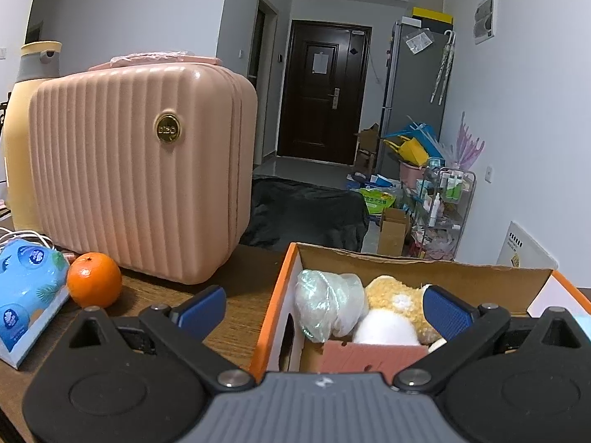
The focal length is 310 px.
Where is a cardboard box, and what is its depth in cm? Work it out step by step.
Position in the image: (394, 224)
Opposite edges: (380, 230), (406, 234)
Size in pixels = √((406 - 380)² + (234 - 230)²) = 26 px
Real size ≈ 17.1 cm
Distance = focal length · real size / size in pixels = 310 · 17.1 / 26 = 203.9 cm
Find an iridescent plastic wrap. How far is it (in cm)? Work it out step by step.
Position in the image: (330, 302)
Opposite edges: (296, 306), (367, 306)
Size in pixels = 367 - 296 = 71 px
Real size ≈ 5.8 cm
Distance = focal length · real size / size in pixels = 310 · 5.8 / 71 = 25.3 cm
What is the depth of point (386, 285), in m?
0.27
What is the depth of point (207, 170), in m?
0.27
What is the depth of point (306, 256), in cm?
31.3
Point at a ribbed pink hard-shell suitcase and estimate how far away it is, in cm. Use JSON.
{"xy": [141, 155], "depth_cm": 25.2}
